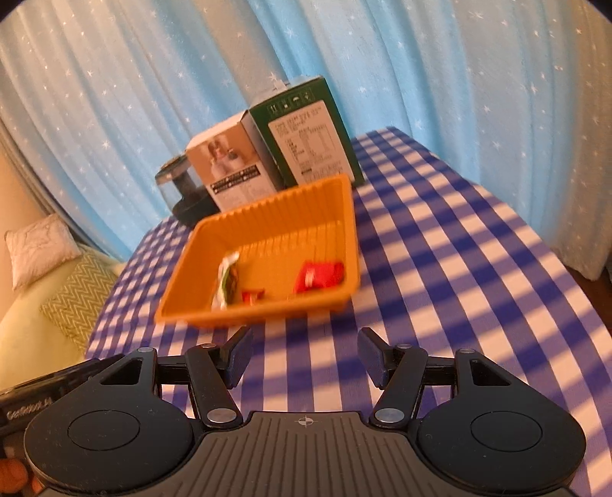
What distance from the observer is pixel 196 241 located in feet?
1.476

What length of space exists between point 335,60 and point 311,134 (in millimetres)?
322

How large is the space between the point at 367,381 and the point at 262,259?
261mm

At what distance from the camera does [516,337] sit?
20.9 centimetres

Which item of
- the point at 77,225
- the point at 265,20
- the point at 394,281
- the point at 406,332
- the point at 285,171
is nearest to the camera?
the point at 406,332

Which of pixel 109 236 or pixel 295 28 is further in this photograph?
pixel 109 236

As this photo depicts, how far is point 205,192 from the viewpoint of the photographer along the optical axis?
2.046 ft

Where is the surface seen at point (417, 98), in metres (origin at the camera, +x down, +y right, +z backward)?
(-0.448, 0.298, -0.634)

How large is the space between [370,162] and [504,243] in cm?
33.0

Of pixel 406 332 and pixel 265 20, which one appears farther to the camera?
pixel 265 20

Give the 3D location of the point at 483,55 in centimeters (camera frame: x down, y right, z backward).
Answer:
(-51.7, 43.8, -46.0)

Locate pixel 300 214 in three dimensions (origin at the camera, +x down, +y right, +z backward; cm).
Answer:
(-7.7, -1.0, -43.4)

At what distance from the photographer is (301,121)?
405mm

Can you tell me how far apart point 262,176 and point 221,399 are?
0.527m

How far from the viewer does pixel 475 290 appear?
0.871ft

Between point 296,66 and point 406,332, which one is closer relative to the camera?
point 406,332

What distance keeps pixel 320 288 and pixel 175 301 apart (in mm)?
208

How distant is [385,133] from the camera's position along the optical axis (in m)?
0.630

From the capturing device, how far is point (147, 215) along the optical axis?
1081 mm

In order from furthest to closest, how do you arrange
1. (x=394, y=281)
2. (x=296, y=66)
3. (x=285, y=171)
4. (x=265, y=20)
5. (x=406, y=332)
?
(x=296, y=66) > (x=265, y=20) > (x=285, y=171) > (x=394, y=281) > (x=406, y=332)

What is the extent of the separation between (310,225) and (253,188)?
18.8cm

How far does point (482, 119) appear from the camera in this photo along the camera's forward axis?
0.593m

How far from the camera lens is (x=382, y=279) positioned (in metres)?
0.330
